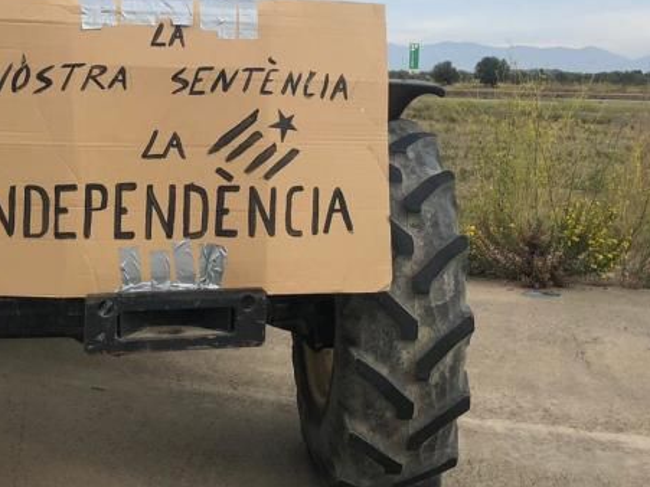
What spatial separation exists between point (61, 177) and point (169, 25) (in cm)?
55

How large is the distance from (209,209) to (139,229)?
22 cm

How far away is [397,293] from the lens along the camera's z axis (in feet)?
10.5

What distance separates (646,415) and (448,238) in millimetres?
2103

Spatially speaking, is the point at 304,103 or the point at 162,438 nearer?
the point at 304,103

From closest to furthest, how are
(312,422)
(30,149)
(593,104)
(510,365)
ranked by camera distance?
(30,149), (312,422), (510,365), (593,104)

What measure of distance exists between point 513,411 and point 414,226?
6.19ft

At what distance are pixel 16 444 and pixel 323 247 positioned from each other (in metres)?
1.82

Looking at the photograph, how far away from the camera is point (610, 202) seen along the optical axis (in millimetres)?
7717

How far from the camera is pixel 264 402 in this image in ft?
15.5

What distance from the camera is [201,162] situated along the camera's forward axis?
9.46 feet

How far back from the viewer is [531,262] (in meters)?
7.33

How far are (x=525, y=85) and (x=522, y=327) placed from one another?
286 cm

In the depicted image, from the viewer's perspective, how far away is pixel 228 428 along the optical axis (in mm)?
4369

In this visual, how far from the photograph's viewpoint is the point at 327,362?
3.86 m

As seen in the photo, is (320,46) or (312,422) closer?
(320,46)

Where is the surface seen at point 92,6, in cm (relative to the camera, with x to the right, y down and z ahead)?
(-67, -68, 277)

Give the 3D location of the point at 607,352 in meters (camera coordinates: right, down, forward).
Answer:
(1.55, 0.59, 5.85)

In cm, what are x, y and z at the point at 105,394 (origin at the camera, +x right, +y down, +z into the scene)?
(-104, 72, 472)

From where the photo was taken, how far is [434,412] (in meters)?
3.33

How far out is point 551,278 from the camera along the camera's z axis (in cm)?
731

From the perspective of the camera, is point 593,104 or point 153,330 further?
point 593,104

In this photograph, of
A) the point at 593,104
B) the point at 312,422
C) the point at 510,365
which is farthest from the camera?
the point at 593,104
